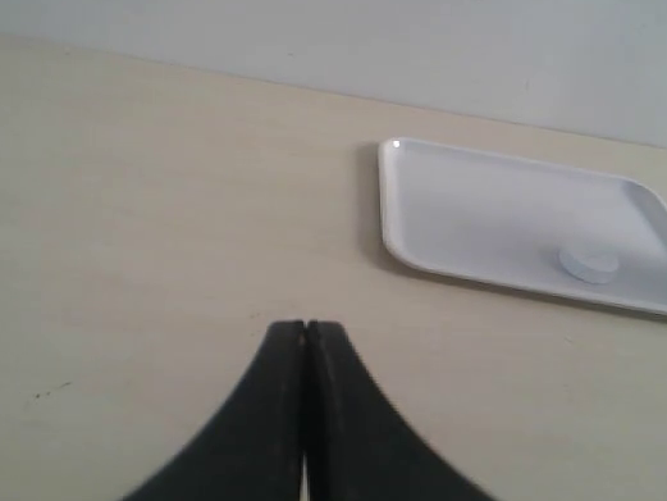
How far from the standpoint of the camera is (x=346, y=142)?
576 mm

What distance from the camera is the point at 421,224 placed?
1.600ft

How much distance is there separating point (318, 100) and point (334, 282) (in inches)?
11.25

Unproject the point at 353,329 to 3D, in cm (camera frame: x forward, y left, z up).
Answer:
(38.6, -1.2, -4.8)

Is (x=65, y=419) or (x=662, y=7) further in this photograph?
(x=662, y=7)

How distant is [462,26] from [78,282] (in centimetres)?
44.4

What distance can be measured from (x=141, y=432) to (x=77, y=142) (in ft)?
0.911

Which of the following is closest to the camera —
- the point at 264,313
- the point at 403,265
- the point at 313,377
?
the point at 313,377

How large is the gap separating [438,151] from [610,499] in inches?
13.09

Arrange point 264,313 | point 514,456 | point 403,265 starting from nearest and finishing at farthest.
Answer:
point 514,456, point 264,313, point 403,265

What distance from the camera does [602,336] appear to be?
1.400 feet

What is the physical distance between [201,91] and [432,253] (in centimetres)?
29.5

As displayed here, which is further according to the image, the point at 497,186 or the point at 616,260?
the point at 497,186

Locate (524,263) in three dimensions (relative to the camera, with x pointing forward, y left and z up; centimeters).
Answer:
(47.3, -13.9, -0.9)

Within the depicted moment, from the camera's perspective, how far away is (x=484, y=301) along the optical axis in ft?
1.413

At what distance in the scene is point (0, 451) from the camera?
0.284 m

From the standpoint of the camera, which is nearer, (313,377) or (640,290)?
(313,377)

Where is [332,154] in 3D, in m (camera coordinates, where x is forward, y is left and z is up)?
(0.555, 0.001, 0.085)

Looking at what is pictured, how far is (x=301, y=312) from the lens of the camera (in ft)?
1.276

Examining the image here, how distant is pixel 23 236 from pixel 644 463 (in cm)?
38.1

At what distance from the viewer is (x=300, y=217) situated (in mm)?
468

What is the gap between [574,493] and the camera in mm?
328

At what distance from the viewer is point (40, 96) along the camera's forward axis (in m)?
0.540
